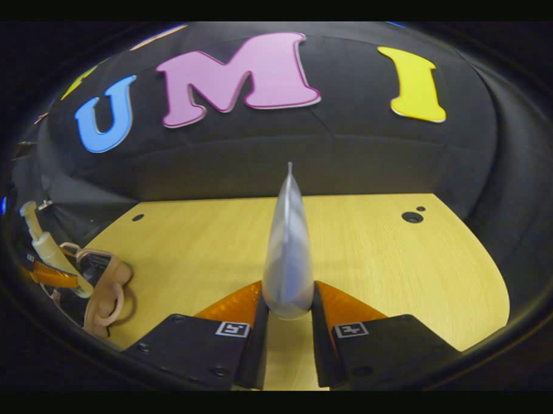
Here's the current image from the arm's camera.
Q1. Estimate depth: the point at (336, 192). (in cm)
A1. Roughly 50.1 centimeters.

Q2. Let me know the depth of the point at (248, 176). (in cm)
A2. The camera is 48.7 centimeters from the point at (248, 176).

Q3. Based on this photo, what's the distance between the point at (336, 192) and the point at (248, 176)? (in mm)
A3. They're about 250 millimeters apart.

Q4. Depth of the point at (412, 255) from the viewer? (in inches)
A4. About 9.8 inches.

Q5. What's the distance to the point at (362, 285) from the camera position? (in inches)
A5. Maybe 8.8 inches.

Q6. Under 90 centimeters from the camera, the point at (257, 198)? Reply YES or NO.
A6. YES

